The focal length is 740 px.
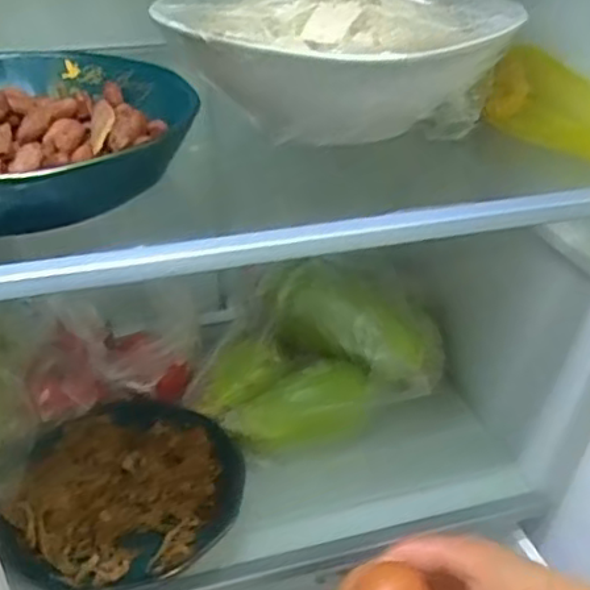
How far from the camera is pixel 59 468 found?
50.1 centimetres

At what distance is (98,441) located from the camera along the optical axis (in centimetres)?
52.6

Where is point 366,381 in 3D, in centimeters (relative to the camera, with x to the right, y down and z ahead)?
(5.3, 6.4, 54.1)

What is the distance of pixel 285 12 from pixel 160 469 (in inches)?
12.08

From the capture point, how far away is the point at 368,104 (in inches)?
14.79

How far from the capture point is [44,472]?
50.1 cm

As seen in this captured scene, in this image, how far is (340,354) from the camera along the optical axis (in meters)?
0.545

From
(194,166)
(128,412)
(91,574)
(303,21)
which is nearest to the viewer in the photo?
(303,21)

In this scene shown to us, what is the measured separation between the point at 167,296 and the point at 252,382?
101 millimetres

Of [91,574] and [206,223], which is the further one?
[206,223]

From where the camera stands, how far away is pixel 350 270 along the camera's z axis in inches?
22.28

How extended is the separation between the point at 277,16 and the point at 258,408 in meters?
0.275

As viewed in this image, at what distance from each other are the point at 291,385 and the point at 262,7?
0.265 metres

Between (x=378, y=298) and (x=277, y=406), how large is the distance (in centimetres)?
11.4

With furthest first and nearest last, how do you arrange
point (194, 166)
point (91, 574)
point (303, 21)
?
point (194, 166) → point (91, 574) → point (303, 21)

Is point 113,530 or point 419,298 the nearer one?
point 113,530

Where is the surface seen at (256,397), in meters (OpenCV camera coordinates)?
(-0.030, 0.079, 0.568)

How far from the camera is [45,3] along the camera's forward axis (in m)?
0.560

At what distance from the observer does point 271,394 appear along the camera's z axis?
1.801 ft

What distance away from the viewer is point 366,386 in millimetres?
542

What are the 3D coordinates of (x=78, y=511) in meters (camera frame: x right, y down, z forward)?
(-0.143, 0.143, 0.481)

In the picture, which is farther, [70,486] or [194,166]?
[194,166]

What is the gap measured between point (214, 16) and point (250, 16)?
0.019 metres
